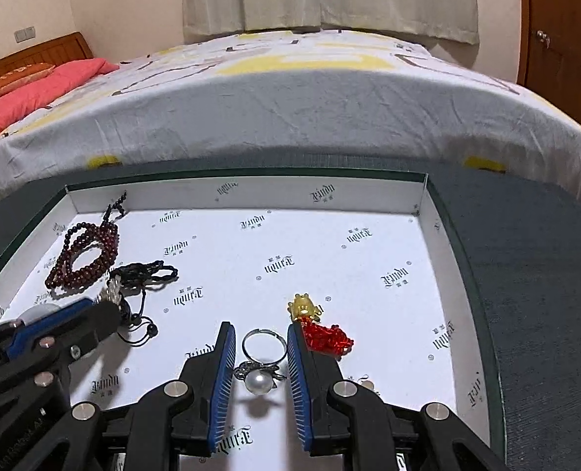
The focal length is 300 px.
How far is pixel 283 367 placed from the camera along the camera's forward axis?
13.6 cm

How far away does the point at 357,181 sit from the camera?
0.214 m

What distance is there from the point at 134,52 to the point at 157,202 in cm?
201.5

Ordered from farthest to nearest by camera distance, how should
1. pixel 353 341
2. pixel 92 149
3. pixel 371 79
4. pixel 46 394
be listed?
1. pixel 92 149
2. pixel 371 79
3. pixel 353 341
4. pixel 46 394

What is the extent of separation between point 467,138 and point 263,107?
0.884ft

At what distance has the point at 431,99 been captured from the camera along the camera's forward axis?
32.4 cm

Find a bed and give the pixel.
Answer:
[311, 102]

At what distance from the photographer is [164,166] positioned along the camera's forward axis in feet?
1.225

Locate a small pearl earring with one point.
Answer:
(366, 383)

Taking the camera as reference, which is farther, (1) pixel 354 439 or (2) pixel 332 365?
(2) pixel 332 365

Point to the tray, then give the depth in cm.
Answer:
(439, 235), 17.6 cm

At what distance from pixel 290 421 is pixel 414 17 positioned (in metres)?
1.808

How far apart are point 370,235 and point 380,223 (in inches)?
0.62

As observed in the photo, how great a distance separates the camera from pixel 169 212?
243 millimetres

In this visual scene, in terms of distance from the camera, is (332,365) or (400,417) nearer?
(400,417)

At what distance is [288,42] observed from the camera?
81.7cm

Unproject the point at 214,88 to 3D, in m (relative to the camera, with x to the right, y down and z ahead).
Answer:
(-0.097, -0.199, 0.364)

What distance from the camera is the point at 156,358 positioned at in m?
0.142

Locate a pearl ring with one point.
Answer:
(260, 370)

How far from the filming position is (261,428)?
114 millimetres

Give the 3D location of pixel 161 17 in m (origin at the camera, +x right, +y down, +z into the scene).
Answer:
(-0.759, -1.403, 1.416)
